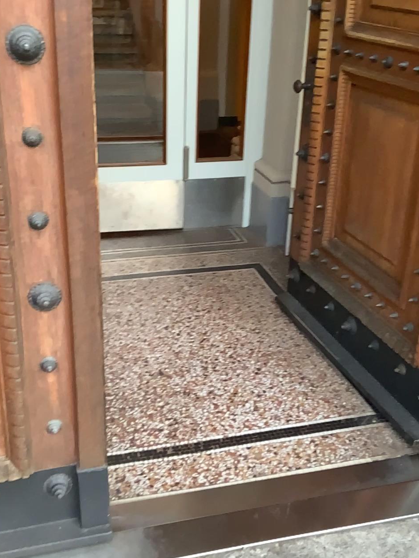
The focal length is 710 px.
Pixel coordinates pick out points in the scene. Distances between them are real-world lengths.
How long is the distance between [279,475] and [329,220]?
3.76ft

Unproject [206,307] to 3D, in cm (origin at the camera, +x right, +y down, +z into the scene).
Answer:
(-1, 13, 336)

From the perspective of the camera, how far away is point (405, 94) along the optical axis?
2351 mm

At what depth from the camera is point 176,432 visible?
248 cm

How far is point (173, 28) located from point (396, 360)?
7.23 ft

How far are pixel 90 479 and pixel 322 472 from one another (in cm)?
79

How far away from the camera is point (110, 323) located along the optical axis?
10.4 feet

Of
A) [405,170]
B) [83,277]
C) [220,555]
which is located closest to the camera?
[83,277]

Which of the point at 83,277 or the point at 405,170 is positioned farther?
the point at 405,170

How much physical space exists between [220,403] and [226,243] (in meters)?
1.54

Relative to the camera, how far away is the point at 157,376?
2803 mm

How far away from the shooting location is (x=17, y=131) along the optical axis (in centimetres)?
149

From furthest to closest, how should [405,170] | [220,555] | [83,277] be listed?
[405,170], [220,555], [83,277]

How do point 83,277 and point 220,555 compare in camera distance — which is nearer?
point 83,277

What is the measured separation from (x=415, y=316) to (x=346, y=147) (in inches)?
30.5

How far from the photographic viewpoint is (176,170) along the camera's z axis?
4009 millimetres

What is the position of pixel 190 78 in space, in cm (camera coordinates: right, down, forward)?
(-11, -111, 391)

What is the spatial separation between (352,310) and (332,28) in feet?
3.60

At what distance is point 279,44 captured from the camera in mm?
3908

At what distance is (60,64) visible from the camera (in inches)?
56.6

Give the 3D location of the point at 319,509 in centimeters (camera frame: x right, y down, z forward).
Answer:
(33, 70, 214)

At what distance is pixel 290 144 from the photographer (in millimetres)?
3980
